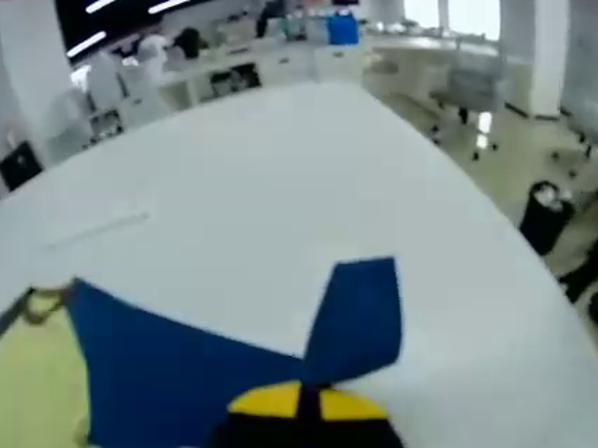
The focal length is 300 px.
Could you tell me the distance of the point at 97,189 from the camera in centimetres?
54.7

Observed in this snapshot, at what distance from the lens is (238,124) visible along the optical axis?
64.5cm

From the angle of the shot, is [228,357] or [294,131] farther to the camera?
[294,131]

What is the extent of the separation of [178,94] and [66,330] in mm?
2634

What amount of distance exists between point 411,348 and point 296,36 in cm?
599.4

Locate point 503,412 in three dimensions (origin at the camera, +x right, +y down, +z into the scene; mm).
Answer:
(146, 130, 138)

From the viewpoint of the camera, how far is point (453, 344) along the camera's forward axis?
0.191 meters

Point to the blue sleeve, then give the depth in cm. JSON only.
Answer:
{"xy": [159, 369], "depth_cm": 20.9}

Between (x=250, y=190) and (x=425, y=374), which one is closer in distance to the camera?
(x=425, y=374)

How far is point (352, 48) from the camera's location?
6.539 ft

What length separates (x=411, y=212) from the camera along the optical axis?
31.5 cm

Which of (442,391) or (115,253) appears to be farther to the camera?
(115,253)

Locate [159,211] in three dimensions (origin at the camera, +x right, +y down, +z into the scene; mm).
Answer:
(-209, -22, 409)

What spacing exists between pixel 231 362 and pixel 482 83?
2473mm

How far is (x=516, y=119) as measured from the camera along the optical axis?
249.9 centimetres

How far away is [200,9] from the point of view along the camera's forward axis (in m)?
4.574

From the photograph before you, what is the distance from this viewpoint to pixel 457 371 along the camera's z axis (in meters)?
0.173

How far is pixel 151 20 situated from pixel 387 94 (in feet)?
16.478
